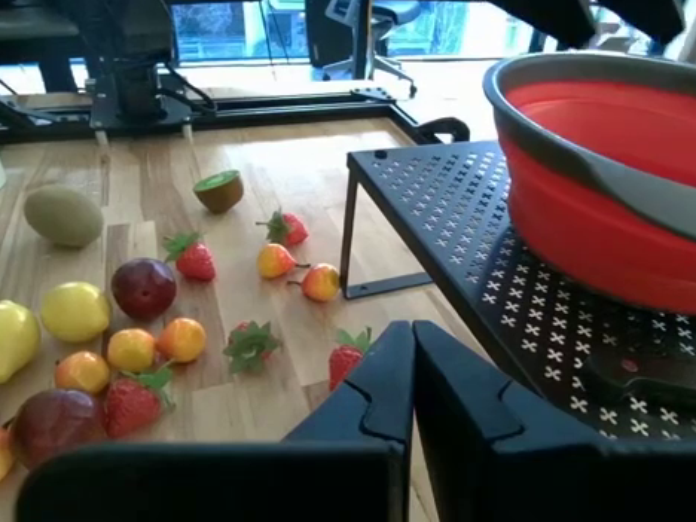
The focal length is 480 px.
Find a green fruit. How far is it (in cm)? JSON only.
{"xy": [63, 216], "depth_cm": 43.0}
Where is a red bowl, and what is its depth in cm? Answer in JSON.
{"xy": [641, 112], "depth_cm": 31.3}
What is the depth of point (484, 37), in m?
3.767
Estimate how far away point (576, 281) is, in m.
0.235
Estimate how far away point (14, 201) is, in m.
0.502
